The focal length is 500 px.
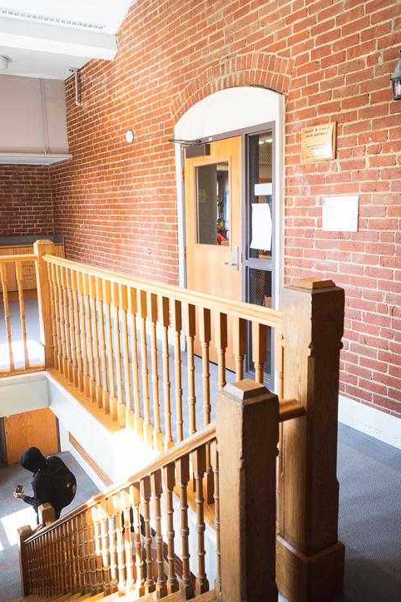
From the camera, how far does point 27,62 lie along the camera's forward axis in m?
6.60

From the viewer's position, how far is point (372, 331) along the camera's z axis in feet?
9.85

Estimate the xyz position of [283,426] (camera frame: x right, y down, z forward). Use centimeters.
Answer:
(29, 44, 176)

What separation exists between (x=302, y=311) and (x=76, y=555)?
9.33 feet

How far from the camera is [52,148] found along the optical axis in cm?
729

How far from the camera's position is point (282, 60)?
338cm

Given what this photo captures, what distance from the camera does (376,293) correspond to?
2.94 meters

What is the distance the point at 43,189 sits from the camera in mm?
8551

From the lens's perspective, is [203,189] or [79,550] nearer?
[79,550]

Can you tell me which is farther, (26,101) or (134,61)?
(26,101)

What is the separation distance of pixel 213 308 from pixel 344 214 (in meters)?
1.32

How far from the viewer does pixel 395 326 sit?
2.86 m

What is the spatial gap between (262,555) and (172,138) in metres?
3.97

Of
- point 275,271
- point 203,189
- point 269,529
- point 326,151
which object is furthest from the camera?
point 203,189

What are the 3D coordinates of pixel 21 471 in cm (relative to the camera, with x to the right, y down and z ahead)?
(-304, 290, 849)

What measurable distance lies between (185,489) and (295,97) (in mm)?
2564

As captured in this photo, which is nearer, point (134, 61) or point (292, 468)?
point (292, 468)

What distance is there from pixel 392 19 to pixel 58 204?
6.48 meters

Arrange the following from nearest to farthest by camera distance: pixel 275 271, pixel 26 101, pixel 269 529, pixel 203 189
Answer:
pixel 269 529, pixel 275 271, pixel 203 189, pixel 26 101

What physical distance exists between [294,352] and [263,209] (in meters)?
2.39

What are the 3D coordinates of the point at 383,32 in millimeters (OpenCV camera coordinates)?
(981, -1446, 2692)

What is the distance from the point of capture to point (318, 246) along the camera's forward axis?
3294mm

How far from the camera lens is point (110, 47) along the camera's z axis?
5.62 metres
